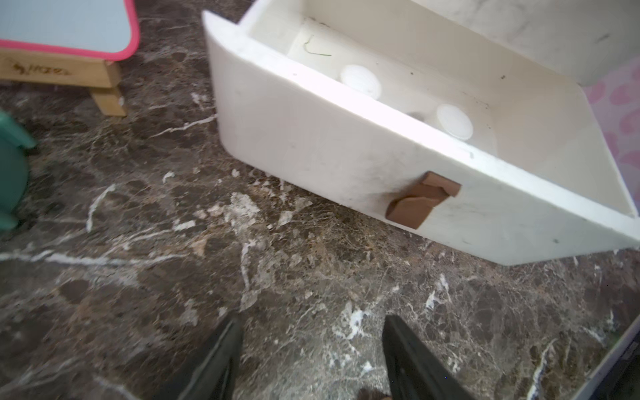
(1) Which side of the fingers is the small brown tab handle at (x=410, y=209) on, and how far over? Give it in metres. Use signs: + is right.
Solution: +0.056
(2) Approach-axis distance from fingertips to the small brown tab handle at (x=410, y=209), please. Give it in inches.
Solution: 2.0
